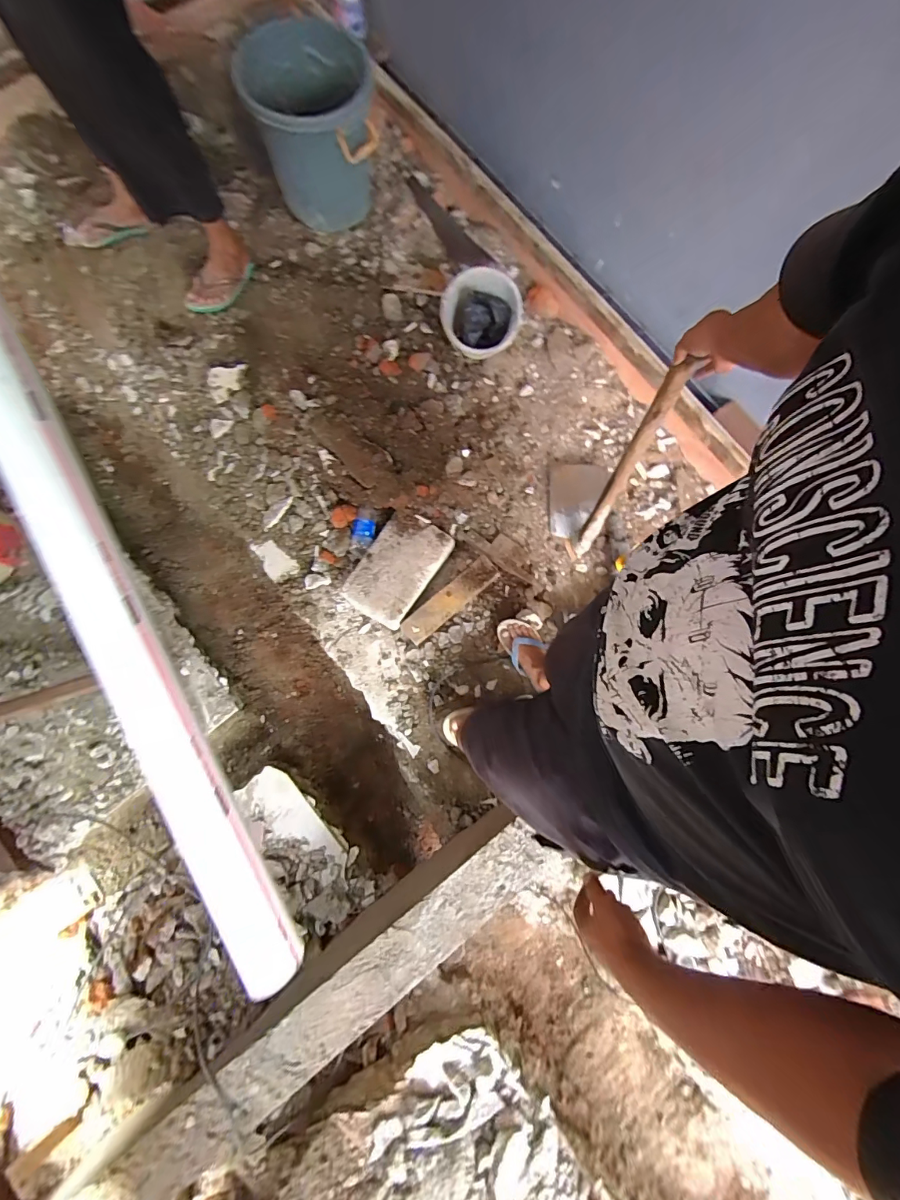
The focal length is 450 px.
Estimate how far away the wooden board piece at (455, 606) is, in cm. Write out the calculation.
Edges: (404, 640), (492, 564)
Physical size ~ 34.7 cm
Size in the image = sqrt((492 - 404)**2 + (640 - 564)**2) = 116 px
Depth = focal length * physical size / size in the image = 450 * 34.7 / 116 = 134.6 cm
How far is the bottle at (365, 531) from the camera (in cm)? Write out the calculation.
Edges: (366, 509), (362, 550)
Physical size ~ 12.7 cm
Size in the image = sqrt((366 - 362)**2 + (550 - 509)**2) = 41 px
Depth = focal length * physical size / size in the image = 450 * 12.7 / 41 = 139.4 cm
